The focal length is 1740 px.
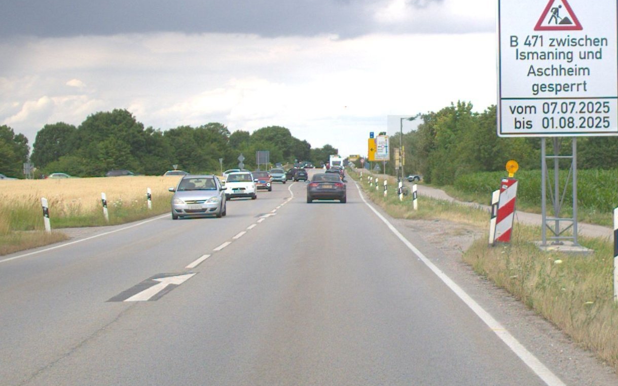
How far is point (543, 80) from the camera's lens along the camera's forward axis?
27.7 meters

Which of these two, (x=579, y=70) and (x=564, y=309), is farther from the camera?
(x=579, y=70)

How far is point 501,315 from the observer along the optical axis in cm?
1745

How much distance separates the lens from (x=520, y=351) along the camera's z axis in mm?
14191

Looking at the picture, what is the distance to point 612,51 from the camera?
2766 cm

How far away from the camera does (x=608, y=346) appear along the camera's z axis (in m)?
13.9

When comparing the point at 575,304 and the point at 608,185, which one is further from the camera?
the point at 608,185

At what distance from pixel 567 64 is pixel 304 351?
48.1ft

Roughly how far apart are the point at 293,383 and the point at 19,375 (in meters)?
2.05

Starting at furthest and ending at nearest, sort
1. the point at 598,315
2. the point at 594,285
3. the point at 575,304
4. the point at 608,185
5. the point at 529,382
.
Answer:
1. the point at 608,185
2. the point at 594,285
3. the point at 575,304
4. the point at 598,315
5. the point at 529,382

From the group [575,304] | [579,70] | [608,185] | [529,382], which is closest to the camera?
[529,382]

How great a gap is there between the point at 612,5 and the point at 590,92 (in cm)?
142

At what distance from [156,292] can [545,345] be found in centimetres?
677

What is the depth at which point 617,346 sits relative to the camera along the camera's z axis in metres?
13.5

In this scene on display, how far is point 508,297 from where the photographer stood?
19908 millimetres

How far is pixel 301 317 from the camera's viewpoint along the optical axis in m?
17.1

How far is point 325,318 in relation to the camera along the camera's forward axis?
17.1m

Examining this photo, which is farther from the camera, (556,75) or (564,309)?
(556,75)

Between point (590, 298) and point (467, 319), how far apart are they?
5.83 ft

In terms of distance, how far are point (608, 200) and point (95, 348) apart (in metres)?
47.8

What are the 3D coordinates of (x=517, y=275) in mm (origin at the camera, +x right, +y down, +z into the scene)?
(2606, 1020, 21624)

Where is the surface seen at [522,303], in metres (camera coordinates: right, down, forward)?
(2.33, 1.20, 18.90)

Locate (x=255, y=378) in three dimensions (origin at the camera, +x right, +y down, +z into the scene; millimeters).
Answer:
(-376, 1304, 12288)
